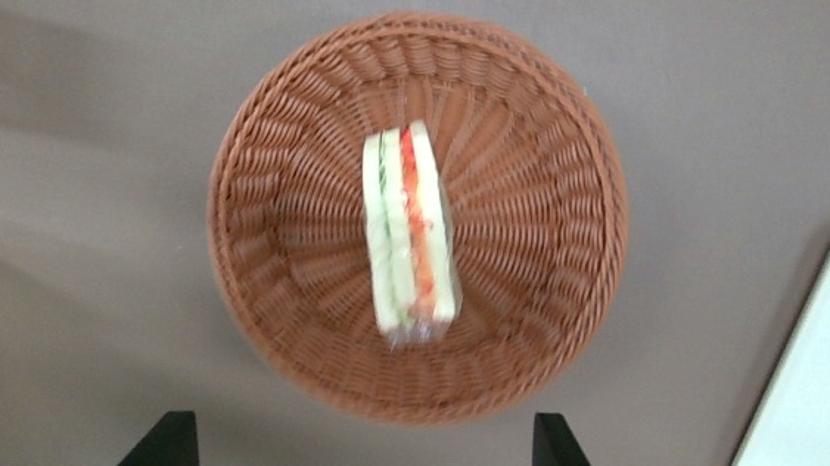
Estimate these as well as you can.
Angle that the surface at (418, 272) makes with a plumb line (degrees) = 52
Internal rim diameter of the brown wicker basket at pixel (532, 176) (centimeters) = 27.5
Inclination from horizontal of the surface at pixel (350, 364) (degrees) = 54
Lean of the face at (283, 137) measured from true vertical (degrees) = 29
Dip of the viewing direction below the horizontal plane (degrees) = 79
